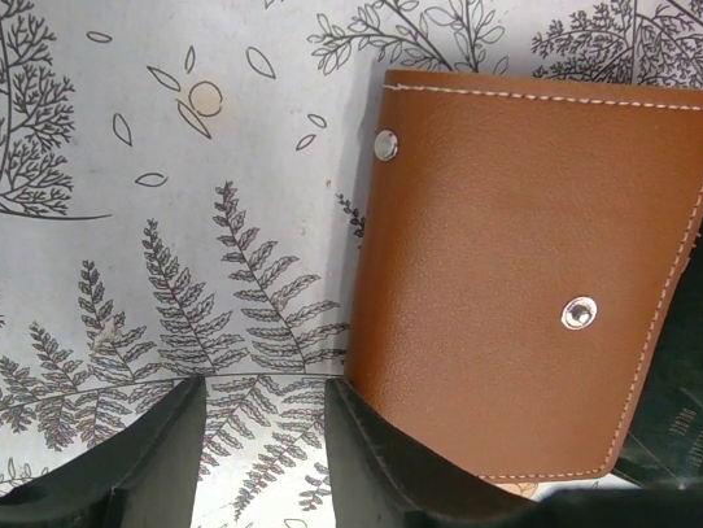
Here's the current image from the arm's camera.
Q: How far are you from the square brown leather card holder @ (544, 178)? Measure from the fingertips. [meters] Number only.
A: 0.084
